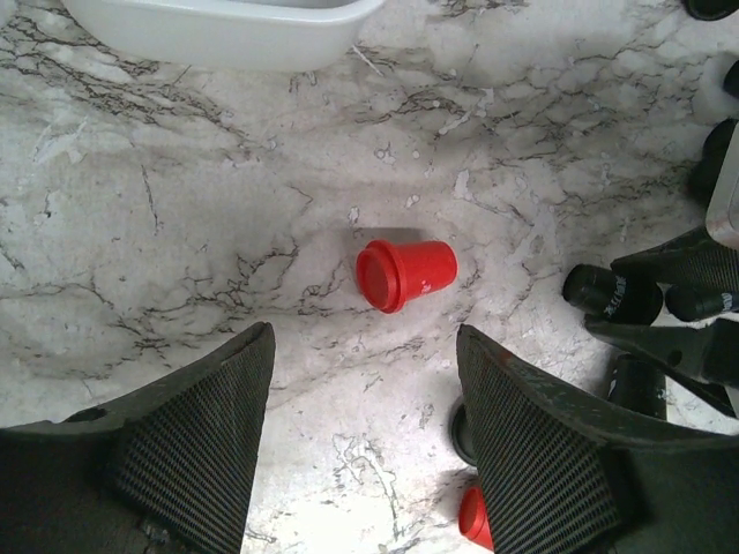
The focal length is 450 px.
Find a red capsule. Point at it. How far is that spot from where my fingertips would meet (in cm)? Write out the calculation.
Where the fingertips would meet: at (350, 333), depth ≈ 15.0 cm
Red capsule: at (407, 274), depth ≈ 20.9 cm
Ahead = object depth − fingertip depth = 20.9 − 15.0 = 5.9 cm
Right of the fingertips ≈ 2.4 cm
Down from the fingertips ≈ -2.0 cm
Straight-line distance = √(ahead² + right² + down²) = √(5.9² + 2.4² + (-2.0)²) = 6.7 cm
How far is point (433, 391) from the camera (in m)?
0.24
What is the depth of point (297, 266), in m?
0.23
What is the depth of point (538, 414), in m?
0.08
